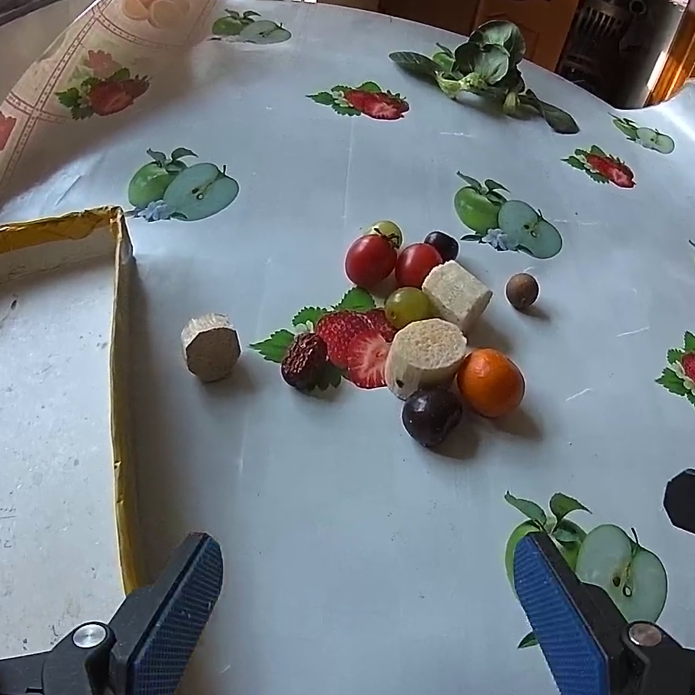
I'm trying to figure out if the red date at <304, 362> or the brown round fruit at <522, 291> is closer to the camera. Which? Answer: The red date.
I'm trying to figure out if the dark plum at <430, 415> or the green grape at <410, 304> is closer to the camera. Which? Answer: The dark plum.
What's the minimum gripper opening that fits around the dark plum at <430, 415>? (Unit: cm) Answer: 3.1 centimetres.
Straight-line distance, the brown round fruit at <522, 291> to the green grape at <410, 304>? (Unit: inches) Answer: 3.1 inches.
